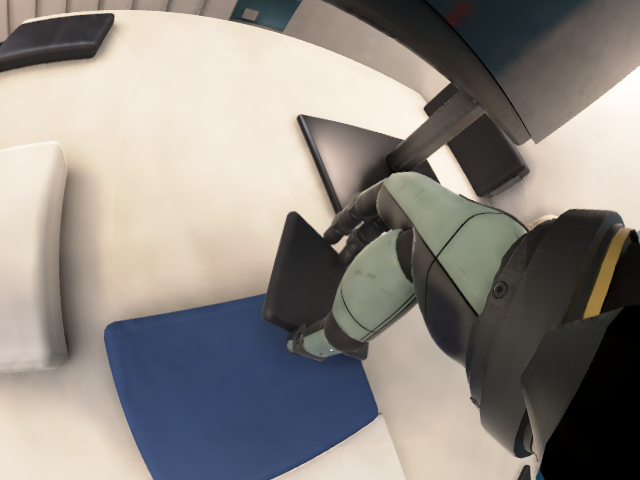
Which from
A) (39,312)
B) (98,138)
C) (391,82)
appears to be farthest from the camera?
(391,82)

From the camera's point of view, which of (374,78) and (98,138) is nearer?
(98,138)

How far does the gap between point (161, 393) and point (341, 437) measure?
157 millimetres

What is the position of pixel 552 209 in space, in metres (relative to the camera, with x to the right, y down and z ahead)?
(0.762, -0.100, 0.622)

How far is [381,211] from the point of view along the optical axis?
12.0cm

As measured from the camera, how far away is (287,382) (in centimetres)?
19.3

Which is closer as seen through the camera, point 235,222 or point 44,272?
point 44,272

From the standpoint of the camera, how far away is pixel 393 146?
515 millimetres

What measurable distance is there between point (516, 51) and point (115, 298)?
0.46 m

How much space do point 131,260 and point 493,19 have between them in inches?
15.35

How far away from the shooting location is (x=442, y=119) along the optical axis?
0.35 meters

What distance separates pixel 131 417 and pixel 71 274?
0.434 feet

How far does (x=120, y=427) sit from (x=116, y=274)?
0.436ft

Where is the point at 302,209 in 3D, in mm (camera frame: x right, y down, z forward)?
(-22, -38, 328)

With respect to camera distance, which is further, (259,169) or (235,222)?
(259,169)

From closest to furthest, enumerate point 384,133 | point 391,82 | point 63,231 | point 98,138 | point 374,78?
1. point 63,231
2. point 98,138
3. point 384,133
4. point 374,78
5. point 391,82

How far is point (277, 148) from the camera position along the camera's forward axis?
35.2cm

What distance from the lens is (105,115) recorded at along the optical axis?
22.5 centimetres

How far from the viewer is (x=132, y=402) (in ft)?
0.41

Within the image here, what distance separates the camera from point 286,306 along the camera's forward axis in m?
0.15

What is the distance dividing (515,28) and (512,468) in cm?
82.2

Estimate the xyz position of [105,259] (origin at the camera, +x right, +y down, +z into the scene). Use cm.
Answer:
(-19.2, 1.7, 18.1)

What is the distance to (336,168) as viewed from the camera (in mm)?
376
